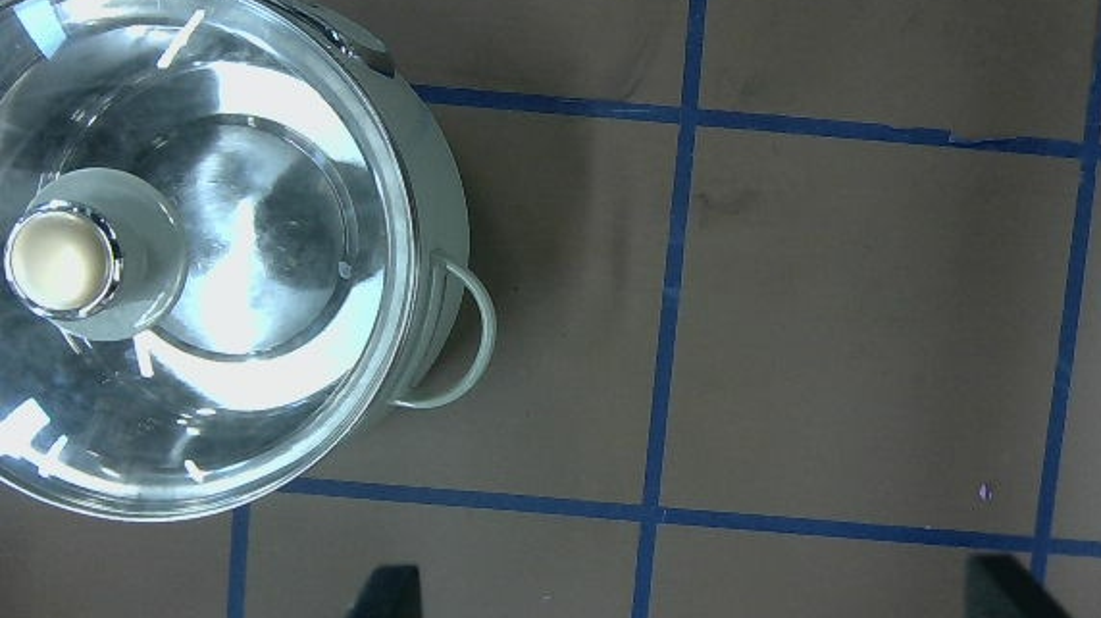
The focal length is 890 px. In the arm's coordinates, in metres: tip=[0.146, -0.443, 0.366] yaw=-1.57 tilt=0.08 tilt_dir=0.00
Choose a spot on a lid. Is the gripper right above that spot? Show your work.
Lid: pixel (206, 230)
Spot straight below the gripper: (643, 336)
Offset right in the image ≈ -0.216 m
Offset up in the image ≈ 0.066 m
Image right, in the arm's axes = (cos(yaw), sin(yaw)) = (cos(-1.57), sin(-1.57)) = (0.001, -1.000)
Image up, in the arm's axes = (-sin(yaw), cos(yaw)) = (1.000, 0.001)
Move = offset right × image right + offset up × image up = -0.216 × (0.001, -1.000) + 0.066 × (1.000, 0.001) = (0.066, 0.216) m
Goal = tip + move = (0.146, -0.443) + (0.066, 0.216) = (0.212, -0.227) m
Distance to move = √(0.066² + 0.216²) = 0.226 m
Lined up (within 0.02 m)? 0.226 ≥ 0.02, so no
